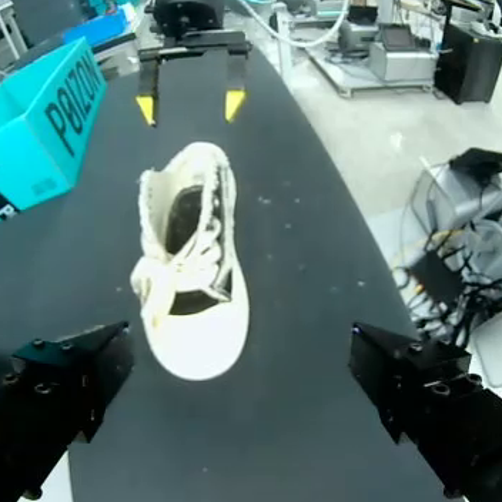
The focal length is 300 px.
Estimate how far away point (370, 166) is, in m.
1.365
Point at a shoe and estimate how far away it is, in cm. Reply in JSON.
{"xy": [190, 258], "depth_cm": 23.3}
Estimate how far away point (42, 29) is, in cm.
126.0
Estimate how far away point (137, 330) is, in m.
0.286
